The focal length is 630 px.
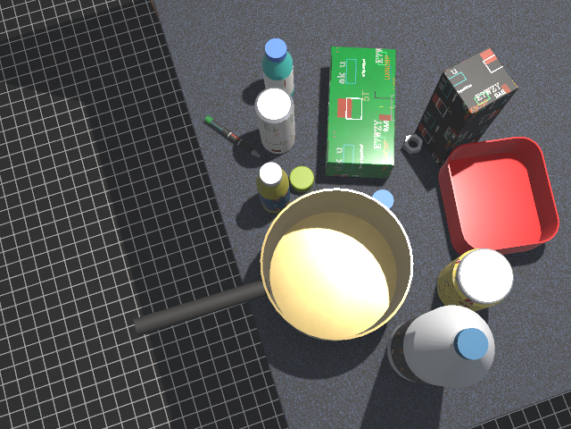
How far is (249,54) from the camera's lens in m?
1.02

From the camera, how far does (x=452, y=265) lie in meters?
0.83

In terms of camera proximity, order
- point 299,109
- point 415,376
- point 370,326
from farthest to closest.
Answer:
point 299,109 > point 370,326 > point 415,376

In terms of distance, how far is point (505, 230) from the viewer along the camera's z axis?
932 mm

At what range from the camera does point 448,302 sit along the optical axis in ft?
2.89

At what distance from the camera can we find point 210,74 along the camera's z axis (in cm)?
101.0

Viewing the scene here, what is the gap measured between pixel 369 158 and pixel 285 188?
13.5 centimetres

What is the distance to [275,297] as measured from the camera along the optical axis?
92.0 centimetres

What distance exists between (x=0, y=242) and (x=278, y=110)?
47.47 inches

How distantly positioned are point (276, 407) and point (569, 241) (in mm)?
949

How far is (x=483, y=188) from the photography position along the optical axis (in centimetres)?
94.8

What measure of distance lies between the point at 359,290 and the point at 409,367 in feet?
0.62

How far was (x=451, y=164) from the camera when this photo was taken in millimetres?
959

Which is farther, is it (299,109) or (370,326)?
(299,109)

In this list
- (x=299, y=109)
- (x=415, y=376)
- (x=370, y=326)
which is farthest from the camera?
(x=299, y=109)

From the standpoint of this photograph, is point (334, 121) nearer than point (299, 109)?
Yes

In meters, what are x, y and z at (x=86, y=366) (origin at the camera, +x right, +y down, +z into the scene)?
(-0.520, 0.398, 1.666)

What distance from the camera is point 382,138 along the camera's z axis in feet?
2.97

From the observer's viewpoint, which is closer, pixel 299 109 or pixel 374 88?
pixel 374 88

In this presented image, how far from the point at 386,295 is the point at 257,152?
11.59 inches

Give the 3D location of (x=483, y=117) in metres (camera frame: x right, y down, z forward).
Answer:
(0.260, -0.127, 0.816)

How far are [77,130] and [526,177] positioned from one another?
1313 millimetres

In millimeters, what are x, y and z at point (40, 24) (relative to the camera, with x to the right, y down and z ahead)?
(-727, -564, 1903)
